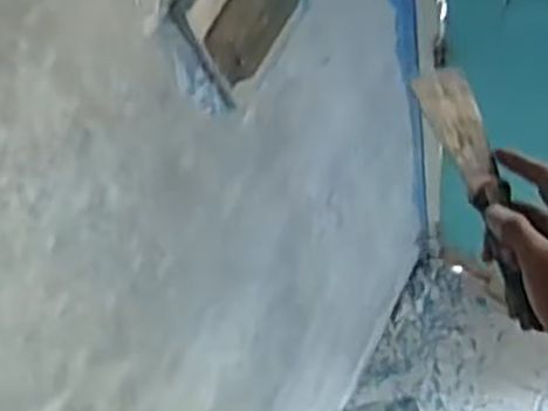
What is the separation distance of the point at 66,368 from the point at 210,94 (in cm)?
28.3

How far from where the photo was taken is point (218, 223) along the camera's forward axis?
0.973m

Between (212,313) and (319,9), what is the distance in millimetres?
413

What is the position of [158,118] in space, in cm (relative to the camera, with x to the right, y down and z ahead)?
(-9.4, -7.4, 73.0)

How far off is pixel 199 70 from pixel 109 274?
0.668 feet

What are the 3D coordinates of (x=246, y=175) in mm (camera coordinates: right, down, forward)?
(-27, -36, 983)

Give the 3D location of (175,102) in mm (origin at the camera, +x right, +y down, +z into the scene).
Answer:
(-82, -90, 740)

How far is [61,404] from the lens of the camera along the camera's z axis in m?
0.804

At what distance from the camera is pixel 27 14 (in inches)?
20.45

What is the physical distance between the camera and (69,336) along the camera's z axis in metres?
0.764

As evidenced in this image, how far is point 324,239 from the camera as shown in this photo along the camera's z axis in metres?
1.505

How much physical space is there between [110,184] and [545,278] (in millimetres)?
371

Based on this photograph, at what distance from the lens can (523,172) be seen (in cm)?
56.1

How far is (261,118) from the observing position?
93.6 centimetres

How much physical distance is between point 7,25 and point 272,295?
0.894 meters

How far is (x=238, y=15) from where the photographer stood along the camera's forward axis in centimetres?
72.0

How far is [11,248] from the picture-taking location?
620 mm
